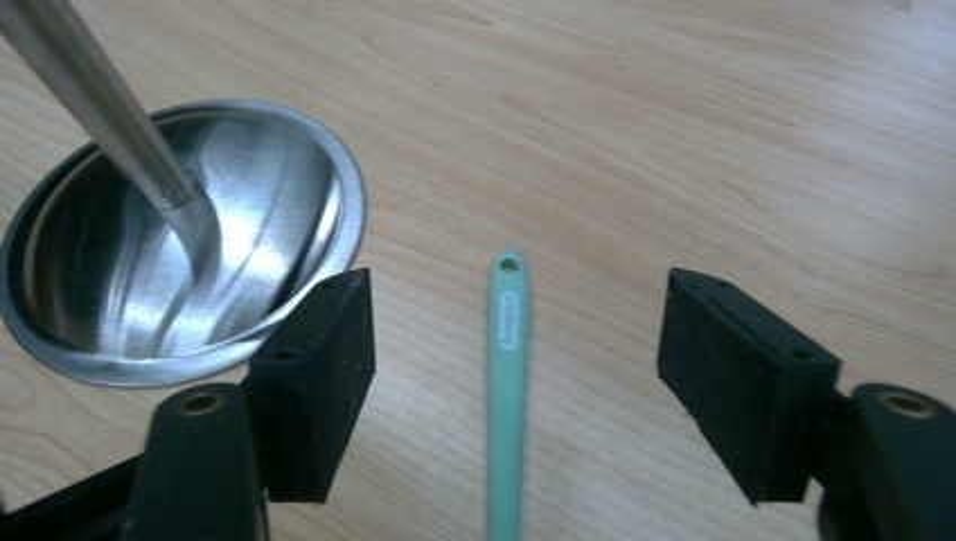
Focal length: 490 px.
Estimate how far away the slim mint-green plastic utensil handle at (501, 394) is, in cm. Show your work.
True span ≈ 1.4 cm
Opposite edges: (487, 394), (525, 394)
Apparent span = 525 - 487 = 38 px
Depth = focal length · true span / apparent span = 490 · 1.4 / 38 = 18.1 cm
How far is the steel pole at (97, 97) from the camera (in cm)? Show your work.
True span ≈ 1.8 cm
Opposite edges: (75, 116), (120, 78)
Apparent span = √((120 - 75)² + (116 - 78)²) = 59 px
Depth = focal length · true span / apparent span = 490 · 1.8 / 59 = 14.9 cm
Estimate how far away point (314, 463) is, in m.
0.070
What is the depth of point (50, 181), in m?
0.214
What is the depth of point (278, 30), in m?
0.282
